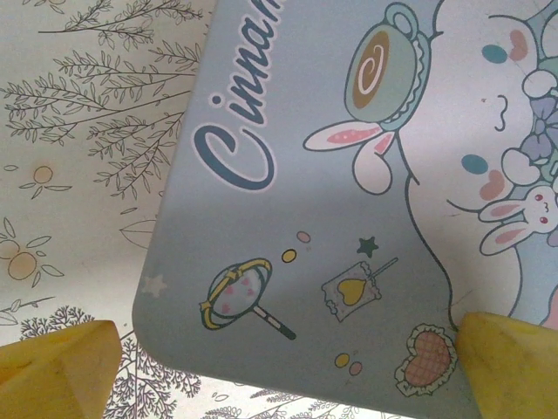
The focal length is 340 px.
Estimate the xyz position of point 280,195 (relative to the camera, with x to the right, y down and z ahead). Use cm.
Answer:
(0.0, -0.4, 9.3)

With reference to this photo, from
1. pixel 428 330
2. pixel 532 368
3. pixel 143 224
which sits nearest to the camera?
pixel 532 368

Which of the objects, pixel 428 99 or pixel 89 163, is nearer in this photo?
pixel 428 99

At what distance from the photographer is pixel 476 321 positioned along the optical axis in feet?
0.284

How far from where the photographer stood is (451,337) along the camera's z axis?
0.314 feet

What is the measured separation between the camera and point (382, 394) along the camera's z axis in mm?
91

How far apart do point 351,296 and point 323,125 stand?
50mm

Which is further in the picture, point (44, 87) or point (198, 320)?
point (44, 87)

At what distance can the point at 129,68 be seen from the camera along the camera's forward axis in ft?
0.541

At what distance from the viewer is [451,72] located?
0.366 ft

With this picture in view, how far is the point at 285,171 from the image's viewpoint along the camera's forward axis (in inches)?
3.76

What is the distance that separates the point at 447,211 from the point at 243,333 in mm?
71

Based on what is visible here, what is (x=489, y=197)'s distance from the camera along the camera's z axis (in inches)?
4.29

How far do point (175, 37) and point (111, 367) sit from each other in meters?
0.150

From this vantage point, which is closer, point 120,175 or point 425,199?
point 425,199

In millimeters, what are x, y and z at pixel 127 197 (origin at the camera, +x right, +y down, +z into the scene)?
(-73, -6, 160)

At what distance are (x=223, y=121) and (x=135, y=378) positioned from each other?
0.419 ft

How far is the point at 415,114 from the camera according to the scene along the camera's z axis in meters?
0.109

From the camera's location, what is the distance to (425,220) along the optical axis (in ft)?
0.339

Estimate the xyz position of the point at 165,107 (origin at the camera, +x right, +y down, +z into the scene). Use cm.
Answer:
(-5.7, -5.0, 16.5)

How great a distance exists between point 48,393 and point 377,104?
4.39 inches

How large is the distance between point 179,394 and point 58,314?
66 millimetres

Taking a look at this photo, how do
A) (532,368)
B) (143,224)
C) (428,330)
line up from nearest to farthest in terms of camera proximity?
(532,368) < (428,330) < (143,224)
